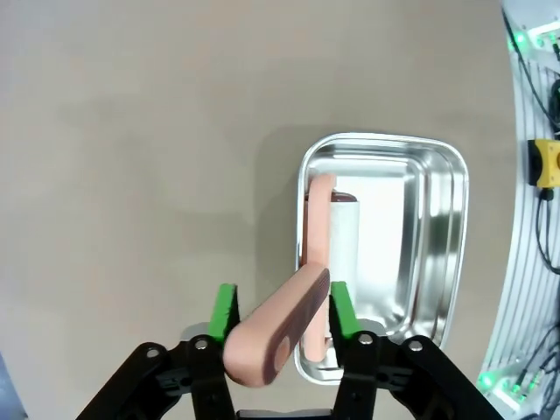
The range offset of pixel x=334, y=139 beyond the pink handle located at x=280, y=338 is 85 mm.
The depth of pixel x=438, y=38 is 243 mm.
A string stretched from pixel x=417, y=73 to the pink handle located at x=280, y=338 would measure 251 mm.
The depth at pixel x=489, y=51 is 248 mm.
